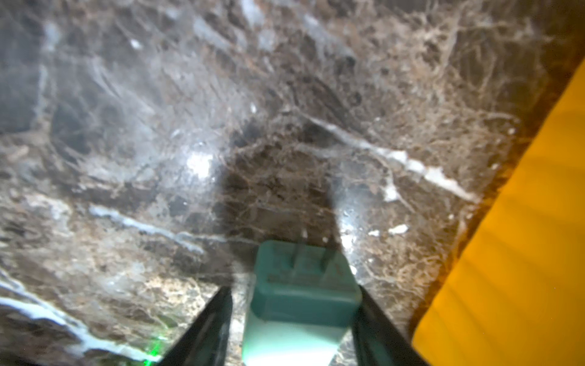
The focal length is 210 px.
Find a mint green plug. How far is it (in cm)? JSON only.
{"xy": [305, 303], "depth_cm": 7.5}
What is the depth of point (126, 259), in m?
0.091
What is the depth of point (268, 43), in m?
0.065
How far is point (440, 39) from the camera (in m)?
0.068
